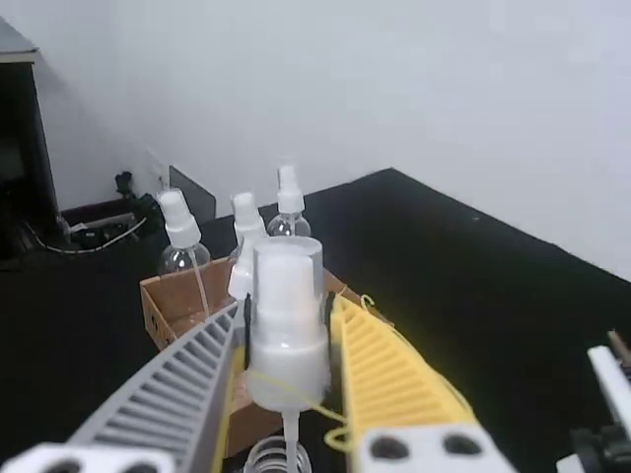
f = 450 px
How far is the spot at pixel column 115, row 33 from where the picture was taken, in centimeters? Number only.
150.8
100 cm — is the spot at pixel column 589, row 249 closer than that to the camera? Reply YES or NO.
YES
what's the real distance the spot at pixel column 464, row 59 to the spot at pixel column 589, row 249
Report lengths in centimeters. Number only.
31.4
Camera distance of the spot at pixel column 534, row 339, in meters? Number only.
0.467
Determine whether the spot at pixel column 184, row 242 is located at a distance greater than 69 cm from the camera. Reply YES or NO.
NO
